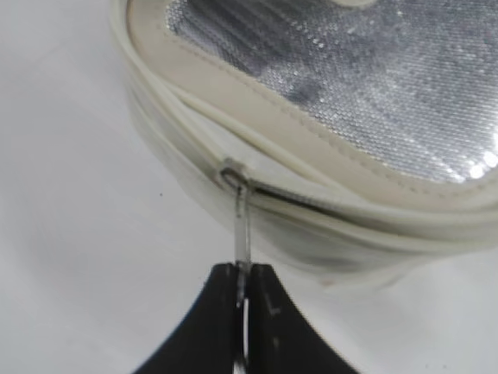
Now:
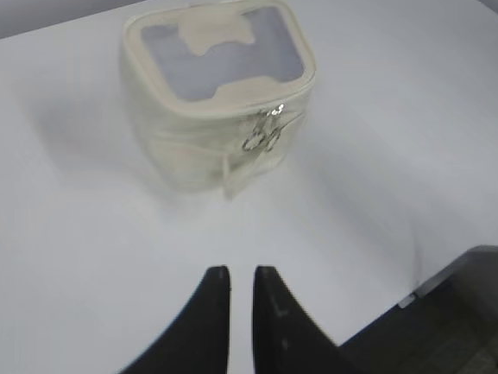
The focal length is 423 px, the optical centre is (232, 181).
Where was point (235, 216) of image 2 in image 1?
[436, 281]
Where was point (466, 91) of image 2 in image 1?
out of view
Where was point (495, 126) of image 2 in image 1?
out of view
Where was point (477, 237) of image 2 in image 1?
out of view
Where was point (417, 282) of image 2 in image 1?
out of view
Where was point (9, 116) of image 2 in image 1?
out of view
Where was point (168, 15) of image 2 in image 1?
out of view
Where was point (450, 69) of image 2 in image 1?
out of view
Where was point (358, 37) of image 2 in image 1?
out of view
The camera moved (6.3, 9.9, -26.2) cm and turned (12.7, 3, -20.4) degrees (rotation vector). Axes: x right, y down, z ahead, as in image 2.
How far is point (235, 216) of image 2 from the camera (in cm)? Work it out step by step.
Same point in image 1: (436, 281)
Lens distortion: small
Without the rotation = (436, 281) rotated by (-12.7, -3, 20.4) degrees = (360, 451)
Shift in y = 451 − 216 = 235 px
Pixels from centre = 451 − 181 = 270 px
Depth = (focal length × move down − pixels from centre × move ahead) ÷ shift = (423 × 9.9 − 270 × (-26.2)) ÷ 235 = (4187.7 − (-7074)) ÷ 235 = 11261.7 ÷ 235 = 47.9 cm
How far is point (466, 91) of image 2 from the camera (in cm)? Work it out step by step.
Same point in image 1: out of view, so can't triangulate
Estimated depth ≈ 65.0 cm
